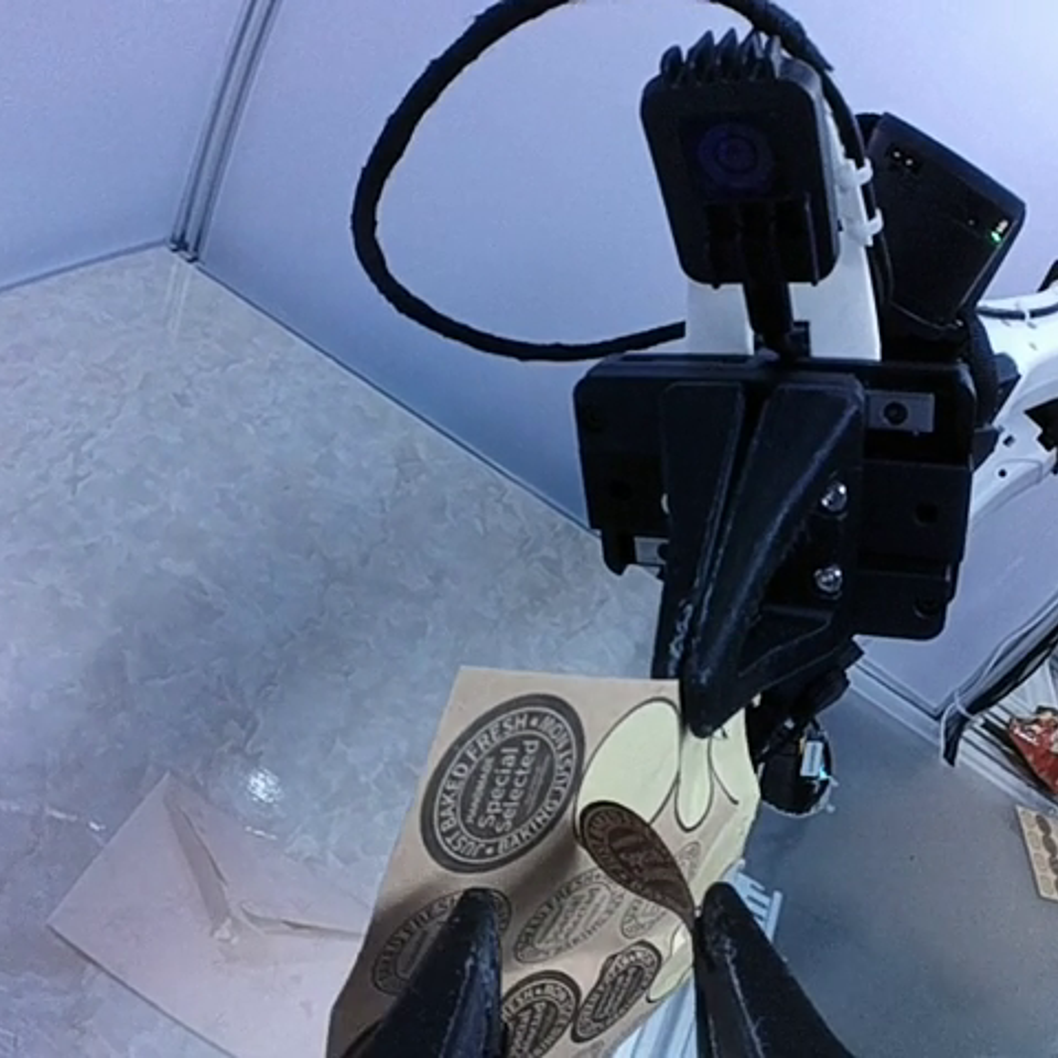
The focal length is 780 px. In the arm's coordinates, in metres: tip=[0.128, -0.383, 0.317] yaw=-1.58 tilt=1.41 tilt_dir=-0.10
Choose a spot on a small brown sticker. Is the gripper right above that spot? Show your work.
Small brown sticker: pixel (505, 781)
Going straight down, the gripper lands at: (557, 948)
Error right in the image ≈ -0.014 m
Error up in the image ≈ 0.018 m
Image right, in the arm's axes = (cos(yaw), sin(yaw)) = (cos(-1.58), sin(-1.58)) = (-0.009, -1.000)
Image up, in the arm's axes = (-sin(yaw), cos(yaw)) = (1.000, -0.009)
Move = error right * image right + error up * image up = -0.014 * (-0.009, -1.000) + 0.018 * (1.000, -0.009) = (0.018, 0.014) m
Target = tip + move = (0.128, -0.383) + (0.018, 0.014) = (0.146, -0.369) m
Length of the move = sqrt(0.018^2 + 0.014^2) = 0.023 m
Lined up (within 0.02 m)? 0.023 >= 0.02, so no
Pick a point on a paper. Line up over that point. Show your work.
Paper: pixel (217, 926)
Going straight down, the gripper lands at: (557, 948)
Error right in the image ≈ -0.052 m
Error up in the image ≈ 0.098 m
Image right, in the arm's axes = (cos(yaw), sin(yaw)) = (cos(-1.58), sin(-1.58)) = (-0.009, -1.000)
Image up, in the arm's axes = (-sin(yaw), cos(yaw)) = (1.000, -0.009)
Move = error right * image right + error up * image up = -0.052 * (-0.009, -1.000) + 0.098 * (1.000, -0.009) = (0.098, 0.051) m
Target = tip + move = (0.128, -0.383) + (0.098, 0.051) = (0.226, -0.332) m
Length of the move = sqrt(0.098^2 + 0.051^2) = 0.110 m
Lined up already (within 0.02 m)? 0.110 >= 0.02, so no
